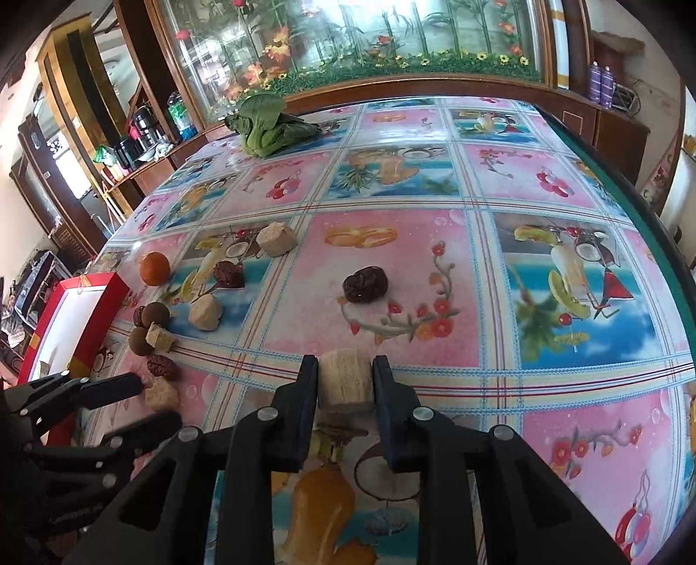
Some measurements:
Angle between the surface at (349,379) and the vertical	78°
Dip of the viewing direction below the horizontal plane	48°
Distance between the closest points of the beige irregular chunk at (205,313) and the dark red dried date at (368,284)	3.4 inches
